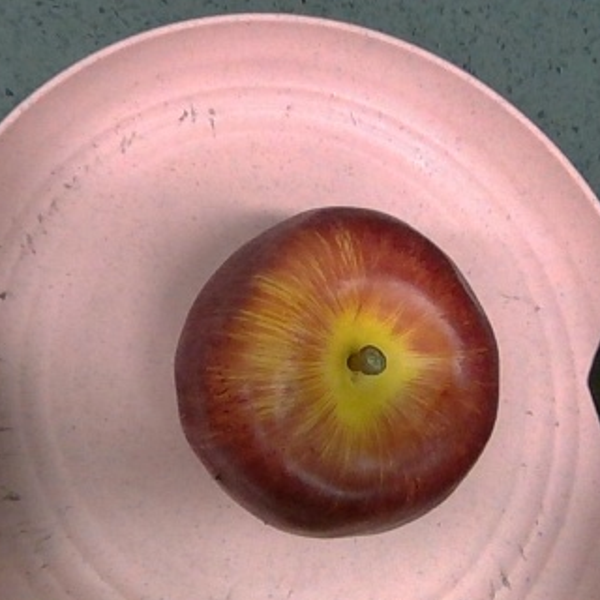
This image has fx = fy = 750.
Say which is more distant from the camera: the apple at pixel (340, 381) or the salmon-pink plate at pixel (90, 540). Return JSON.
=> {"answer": "salmon-pink plate"}
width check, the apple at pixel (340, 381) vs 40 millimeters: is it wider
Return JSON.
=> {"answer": true}
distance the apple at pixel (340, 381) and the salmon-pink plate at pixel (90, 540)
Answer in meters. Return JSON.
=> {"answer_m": 0.092}
